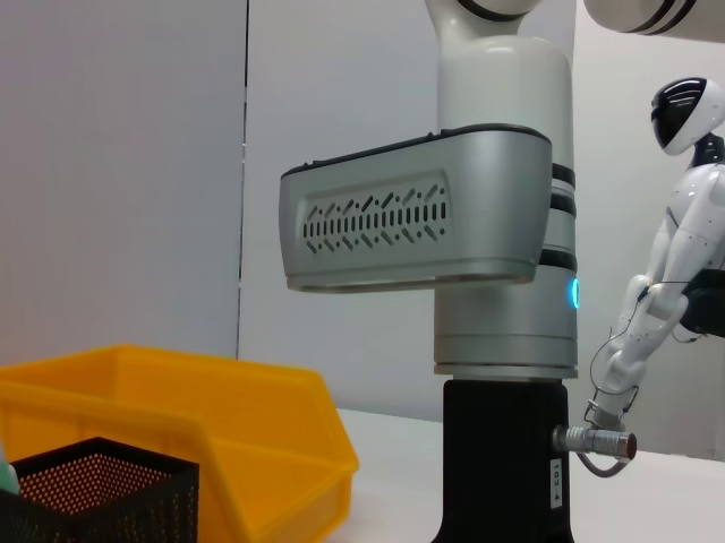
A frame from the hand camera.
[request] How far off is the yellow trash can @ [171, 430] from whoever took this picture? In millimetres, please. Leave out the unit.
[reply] 380
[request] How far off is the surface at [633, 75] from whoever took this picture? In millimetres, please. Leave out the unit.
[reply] 2484
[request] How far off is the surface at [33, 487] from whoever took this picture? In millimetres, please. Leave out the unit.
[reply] 335
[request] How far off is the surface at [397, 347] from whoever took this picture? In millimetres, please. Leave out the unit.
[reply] 870
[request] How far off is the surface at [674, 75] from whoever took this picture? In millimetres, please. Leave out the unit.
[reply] 2446
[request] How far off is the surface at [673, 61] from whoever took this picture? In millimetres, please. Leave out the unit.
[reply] 2445
